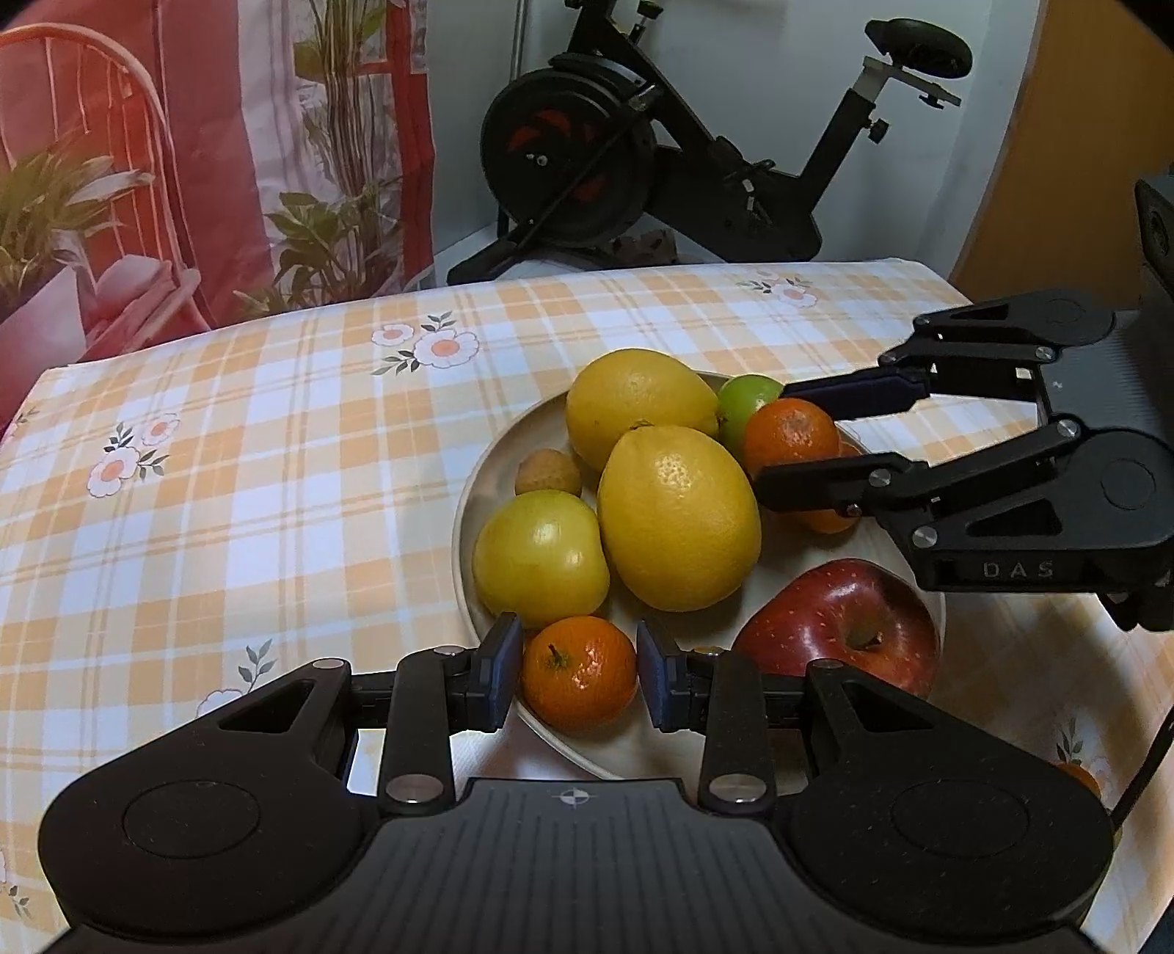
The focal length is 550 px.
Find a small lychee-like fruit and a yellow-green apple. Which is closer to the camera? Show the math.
Small lychee-like fruit: at (549, 473), depth ≈ 21.1 cm
Yellow-green apple: at (539, 557), depth ≈ 16.6 cm
Depths: 16.6 < 21.1
Closer to the camera: yellow-green apple
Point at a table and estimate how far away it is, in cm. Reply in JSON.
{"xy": [219, 478], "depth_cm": 23.1}
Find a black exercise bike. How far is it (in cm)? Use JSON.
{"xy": [660, 169], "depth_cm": 105.9}
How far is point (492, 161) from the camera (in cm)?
119.4
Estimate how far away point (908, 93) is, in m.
0.82
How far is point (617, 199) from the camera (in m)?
1.14
